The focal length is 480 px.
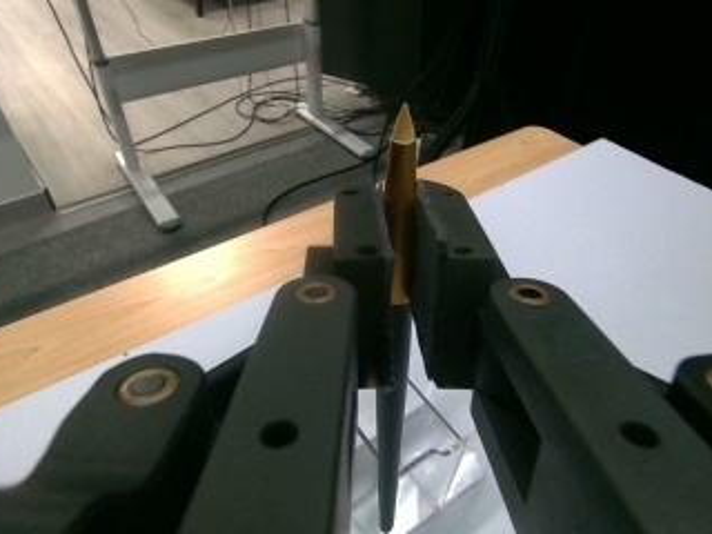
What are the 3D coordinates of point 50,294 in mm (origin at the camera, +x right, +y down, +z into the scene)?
(-826, 75, 1315)

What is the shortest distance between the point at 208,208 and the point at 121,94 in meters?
0.451

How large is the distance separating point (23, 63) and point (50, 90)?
1.391 ft

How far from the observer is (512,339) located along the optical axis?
2.73 inches

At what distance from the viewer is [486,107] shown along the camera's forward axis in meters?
1.577

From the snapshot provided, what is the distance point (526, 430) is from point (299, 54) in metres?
2.060

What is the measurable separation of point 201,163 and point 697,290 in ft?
5.691

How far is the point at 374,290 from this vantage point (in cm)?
8.7

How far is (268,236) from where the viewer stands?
1.598ft

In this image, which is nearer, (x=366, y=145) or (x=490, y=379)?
(x=490, y=379)

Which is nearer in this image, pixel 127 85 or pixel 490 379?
pixel 490 379

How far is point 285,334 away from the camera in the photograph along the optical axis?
69 mm

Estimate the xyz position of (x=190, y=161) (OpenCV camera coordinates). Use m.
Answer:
(-0.630, -0.403, 1.852)

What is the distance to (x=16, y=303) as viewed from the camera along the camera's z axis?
128.9 centimetres

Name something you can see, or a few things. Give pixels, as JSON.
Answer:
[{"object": "pen", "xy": [399, 243]}]

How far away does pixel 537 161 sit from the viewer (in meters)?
0.612

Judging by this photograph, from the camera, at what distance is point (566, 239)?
18.19 inches

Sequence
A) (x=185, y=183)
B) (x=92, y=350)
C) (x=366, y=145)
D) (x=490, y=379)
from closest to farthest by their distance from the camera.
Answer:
(x=490, y=379) < (x=92, y=350) < (x=185, y=183) < (x=366, y=145)
